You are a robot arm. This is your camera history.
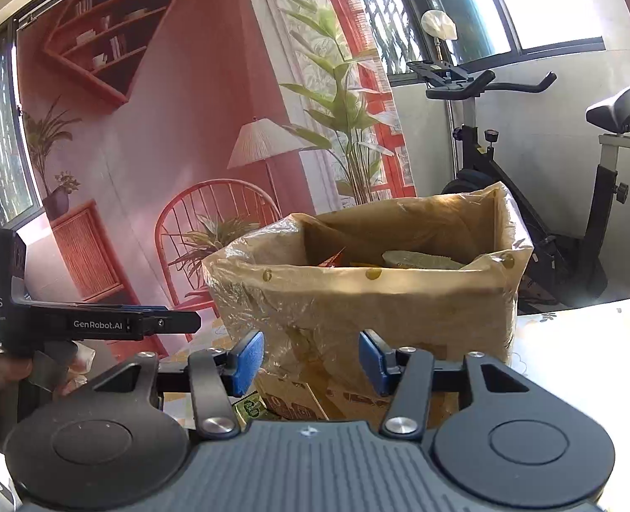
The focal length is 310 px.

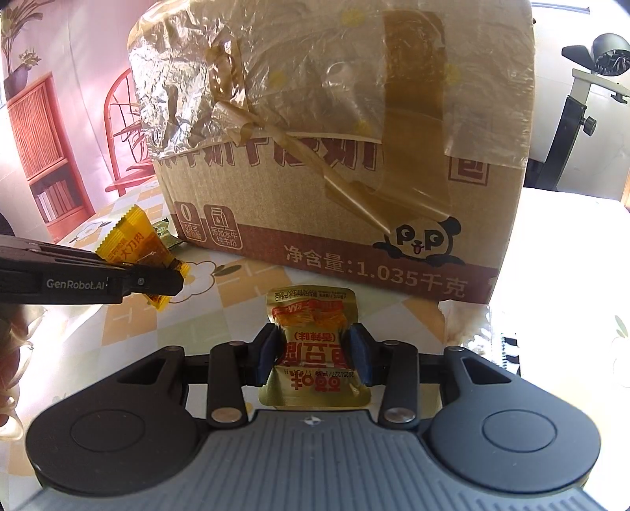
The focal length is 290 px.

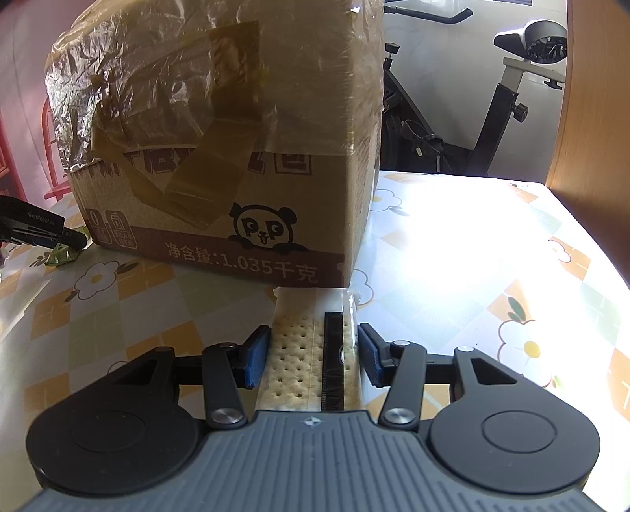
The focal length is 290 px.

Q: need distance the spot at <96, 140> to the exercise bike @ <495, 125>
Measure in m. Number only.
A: 0.877
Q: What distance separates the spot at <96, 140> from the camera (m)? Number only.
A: 0.168
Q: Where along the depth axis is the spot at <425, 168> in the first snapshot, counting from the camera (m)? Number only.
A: 1.385
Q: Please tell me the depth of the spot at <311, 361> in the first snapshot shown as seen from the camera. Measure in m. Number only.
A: 0.267
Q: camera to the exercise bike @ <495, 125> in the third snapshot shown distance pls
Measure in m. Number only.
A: 0.641
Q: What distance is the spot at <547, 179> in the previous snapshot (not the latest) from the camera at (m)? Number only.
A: 0.644
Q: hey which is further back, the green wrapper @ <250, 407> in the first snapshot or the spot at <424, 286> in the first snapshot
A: green wrapper @ <250, 407> in the first snapshot
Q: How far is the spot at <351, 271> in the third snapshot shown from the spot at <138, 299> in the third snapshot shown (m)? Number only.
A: 0.166
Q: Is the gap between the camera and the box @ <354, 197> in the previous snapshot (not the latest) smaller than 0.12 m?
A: No.
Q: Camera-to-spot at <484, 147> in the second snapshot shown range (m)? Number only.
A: 0.112
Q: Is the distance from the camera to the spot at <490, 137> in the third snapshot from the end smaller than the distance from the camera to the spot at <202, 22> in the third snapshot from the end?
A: No.
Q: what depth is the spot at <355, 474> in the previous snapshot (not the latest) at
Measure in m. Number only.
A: 0.040
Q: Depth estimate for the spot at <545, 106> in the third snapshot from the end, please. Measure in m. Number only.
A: 0.822
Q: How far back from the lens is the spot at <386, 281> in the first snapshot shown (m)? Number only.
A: 0.192
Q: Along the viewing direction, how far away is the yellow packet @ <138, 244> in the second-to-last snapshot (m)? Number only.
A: 0.160
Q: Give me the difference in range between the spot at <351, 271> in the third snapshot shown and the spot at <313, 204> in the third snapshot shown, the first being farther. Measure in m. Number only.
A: 0.037
